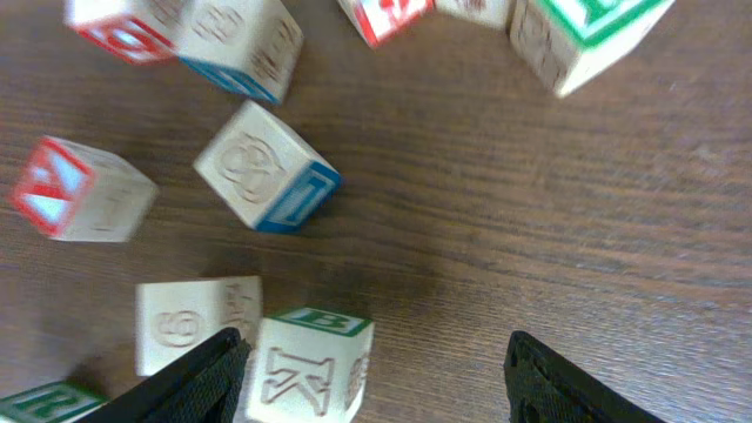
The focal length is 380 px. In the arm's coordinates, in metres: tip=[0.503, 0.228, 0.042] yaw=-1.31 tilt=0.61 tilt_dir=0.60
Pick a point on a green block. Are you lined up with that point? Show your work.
Green block: pixel (343, 324)
Spot straight below the gripper: (401, 322)
Offset right in the picture ≈ -0.015 m
Offset up in the picture ≈ 0.001 m
Picture right, in the arm's axes = (cos(yaw), sin(yaw)) = (cos(-1.31), sin(-1.31)) = (0.258, -0.966)
Picture up, in the arm's axes = (-sin(yaw), cos(yaw)) = (0.966, 0.258)
Move = offset right · picture right + offset up · picture up = -0.015 · (0.258, -0.966) + 0.001 · (0.966, 0.258) = (-0.003, 0.015) m
Target = tip + move = (0.503, 0.228) + (-0.003, 0.015) = (0.500, 0.243) m
Length of the move = √((-0.003)² + 0.015²) = 0.015 m
Lined up (within 0.02 m)? 0.015 < 0.02, so yes
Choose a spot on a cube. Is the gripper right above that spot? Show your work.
Cube: pixel (85, 195)
Spot straight below the gripper: (401, 322)
Offset right in the picture ≈ -0.113 m
Offset up in the picture ≈ 0.045 m
Picture right, in the arm's axes = (cos(yaw), sin(yaw)) = (cos(-1.31), sin(-1.31)) = (0.258, -0.966)
Picture up, in the arm's axes = (-sin(yaw), cos(yaw)) = (0.966, 0.258)
Move = offset right · picture right + offset up · picture up = -0.113 · (0.258, -0.966) + 0.045 · (0.966, 0.258) = (0.014, 0.121) m
Target = tip + move = (0.503, 0.228) + (0.014, 0.121) = (0.517, 0.349) m
Length of the move = √(0.014² + 0.121²) = 0.122 m
Lined up (within 0.02 m)? 0.122 ≥ 0.02, so no
